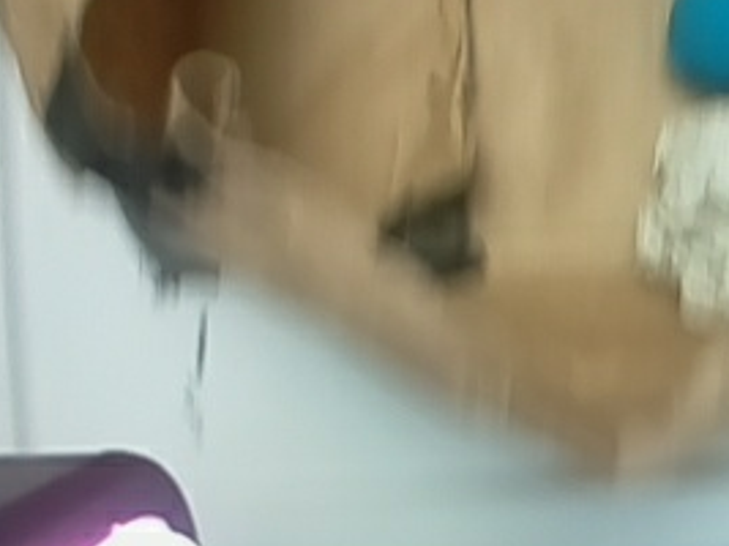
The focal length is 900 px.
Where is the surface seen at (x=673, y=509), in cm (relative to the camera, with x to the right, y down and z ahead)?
(8.9, 6.9, 25.7)

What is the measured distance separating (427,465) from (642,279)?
8.3 cm

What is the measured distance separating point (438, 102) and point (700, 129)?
0.245 feet

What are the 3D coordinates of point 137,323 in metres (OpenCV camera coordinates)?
(-0.067, 0.015, 0.281)

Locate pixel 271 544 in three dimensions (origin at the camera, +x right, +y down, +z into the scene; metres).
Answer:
(-0.027, 0.080, 0.277)

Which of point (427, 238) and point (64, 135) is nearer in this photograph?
point (64, 135)

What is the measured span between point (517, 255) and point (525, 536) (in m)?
0.082

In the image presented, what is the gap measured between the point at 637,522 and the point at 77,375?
0.172 m

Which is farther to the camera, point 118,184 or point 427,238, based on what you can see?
point 427,238

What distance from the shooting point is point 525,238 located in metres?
0.260

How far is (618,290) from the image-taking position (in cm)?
24.8

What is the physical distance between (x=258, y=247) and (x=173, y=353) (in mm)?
132

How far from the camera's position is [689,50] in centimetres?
22.9

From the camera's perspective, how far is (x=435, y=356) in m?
0.146

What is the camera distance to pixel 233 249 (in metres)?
0.162

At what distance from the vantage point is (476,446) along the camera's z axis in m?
0.266

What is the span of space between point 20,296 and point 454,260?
13.2cm

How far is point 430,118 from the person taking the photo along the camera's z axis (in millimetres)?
254

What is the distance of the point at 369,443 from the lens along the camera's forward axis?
0.890ft

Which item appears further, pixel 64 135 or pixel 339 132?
pixel 339 132

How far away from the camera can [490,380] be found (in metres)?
0.143
